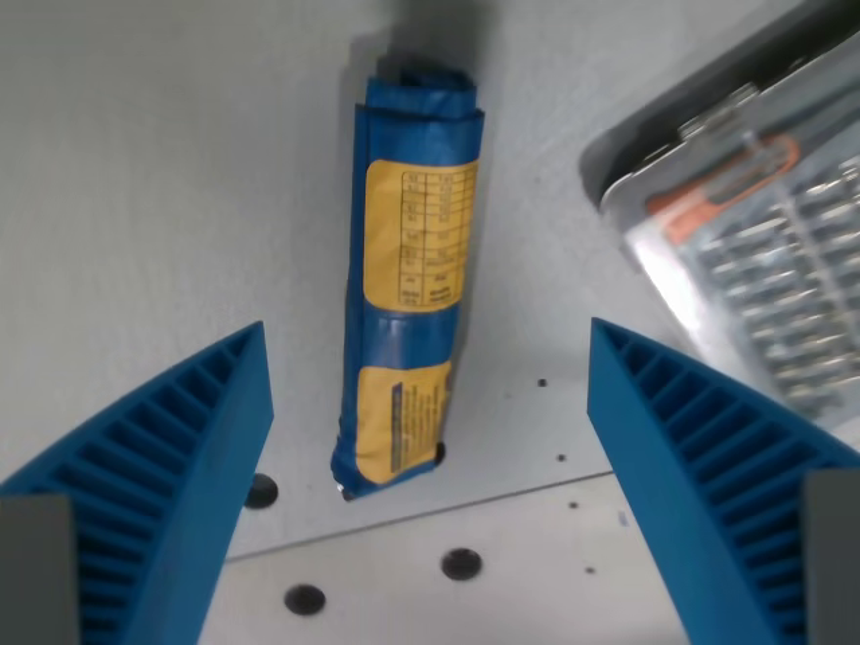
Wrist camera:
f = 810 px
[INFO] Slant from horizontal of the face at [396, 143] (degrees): 19
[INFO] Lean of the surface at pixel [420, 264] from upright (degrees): 83
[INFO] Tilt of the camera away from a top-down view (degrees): 26
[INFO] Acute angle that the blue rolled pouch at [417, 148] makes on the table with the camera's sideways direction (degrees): 84
